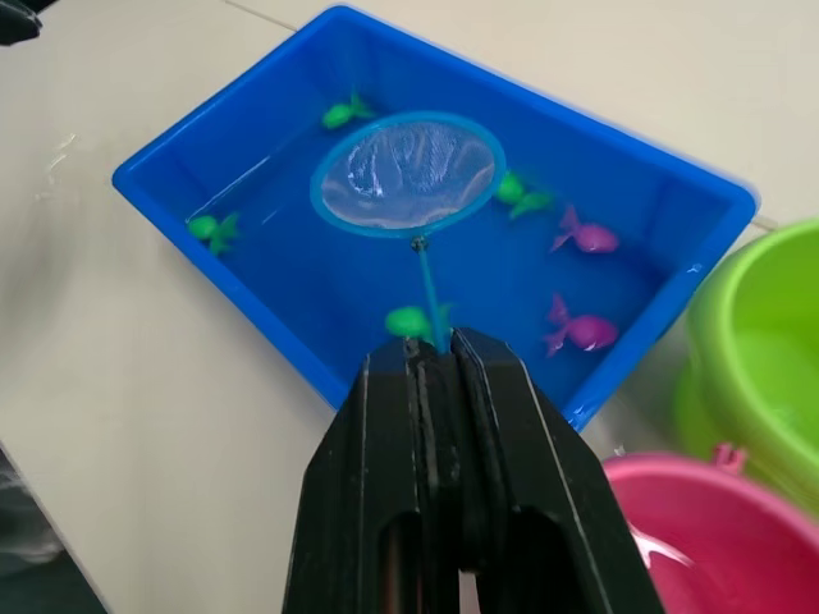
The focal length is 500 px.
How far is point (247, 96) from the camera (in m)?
0.314
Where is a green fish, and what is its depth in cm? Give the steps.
Location: (342, 114)
Opposite edges: (323, 117), (365, 105)
Size in pixels = sqrt((365 - 323)^2 + (117 - 105)^2) = 44 px
Physical size ≈ 3.2 cm
Distance = focal length * physical size / size in pixels = 500 * 3.2 / 44 = 36.4 cm
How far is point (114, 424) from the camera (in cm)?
28.0
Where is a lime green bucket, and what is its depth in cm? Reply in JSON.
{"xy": [751, 397], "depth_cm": 14.9}
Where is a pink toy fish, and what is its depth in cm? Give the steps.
Location: (595, 239)
Opposite edges: (559, 226), (605, 251)
Size in pixels = sqrt((605 - 559)^2 + (251 - 226)^2) = 52 px
Physical size ≈ 2.8 cm
Distance = focal length * physical size / size in pixels = 500 * 2.8 / 52 = 26.9 cm
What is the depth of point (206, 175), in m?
0.325
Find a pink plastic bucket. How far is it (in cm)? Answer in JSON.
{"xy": [714, 559], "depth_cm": 16.5}
